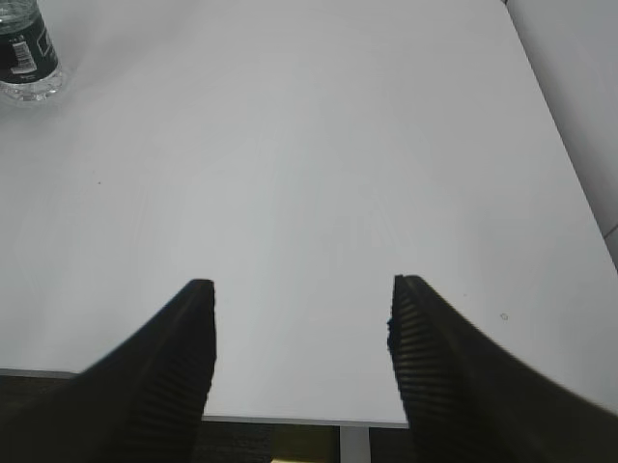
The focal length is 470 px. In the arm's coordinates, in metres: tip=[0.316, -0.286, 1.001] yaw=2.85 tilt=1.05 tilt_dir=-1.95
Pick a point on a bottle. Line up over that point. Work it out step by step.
Bottle: at (27, 54)
Where the gripper would land: (250, 460)
Error right in the picture ≈ -0.203 m
Error up in the picture ≈ 0.293 m
Picture right, in the arm's axes = (cos(yaw), sin(yaw)) = (cos(2.85), sin(2.85)) = (-0.958, 0.287)
Picture up, in the arm's axes = (-sin(yaw), cos(yaw)) = (-0.287, -0.958)
Move = error right * picture right + error up * picture up = -0.203 * (-0.958, 0.287) + 0.293 * (-0.287, -0.958) = (0.110, -0.339) m
Goal = tip + move = (0.316, -0.286) + (0.110, -0.339) = (0.426, -0.625) m
Length of the move = sqrt(0.110^2 + (-0.339)^2) = 0.356 m
Lined up already (within 0.02 m)? 0.356 >= 0.02, so no
